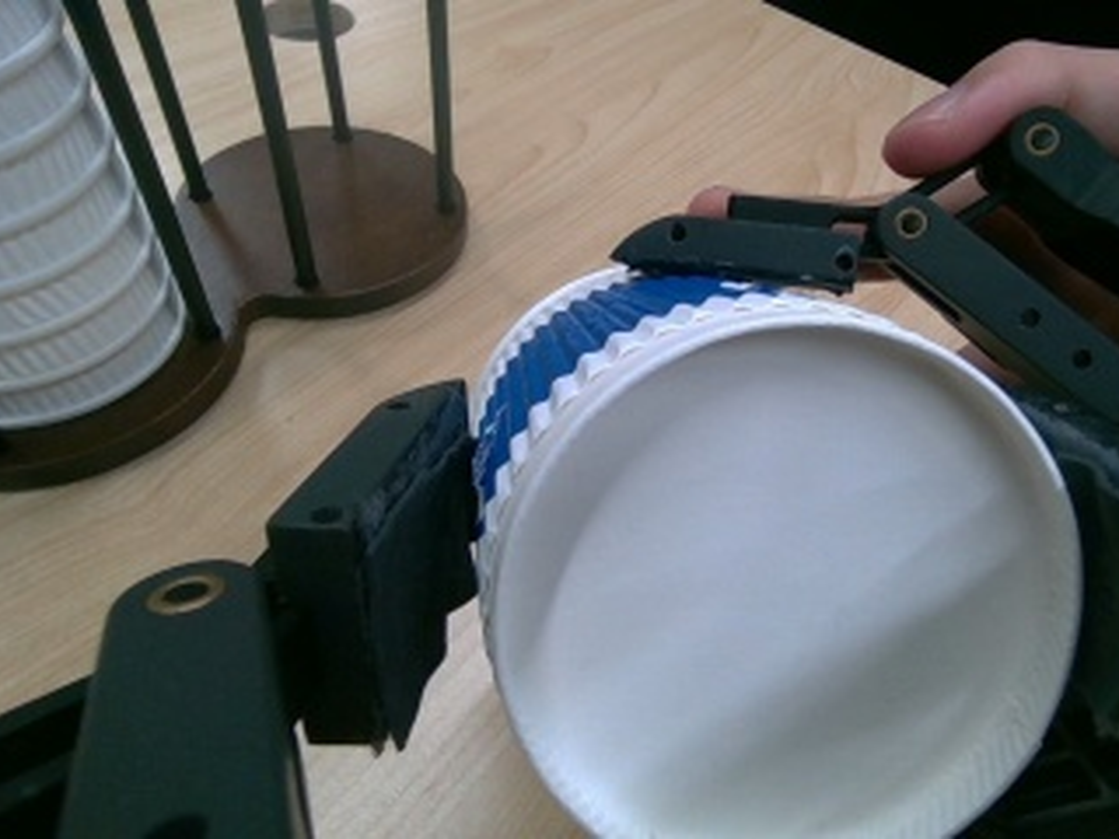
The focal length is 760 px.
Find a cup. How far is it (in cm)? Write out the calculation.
Position in the image: (778, 543)
Edges: (477, 550), (1075, 550)
Apparent size = 1075 - 477 = 598 px
Real size ≈ 6.1 cm
Depth = focal length · real size / apparent size = 760 · 6.1 / 598 = 7.8 cm
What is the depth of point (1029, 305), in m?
0.117
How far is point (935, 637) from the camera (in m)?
0.080
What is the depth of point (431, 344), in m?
0.274
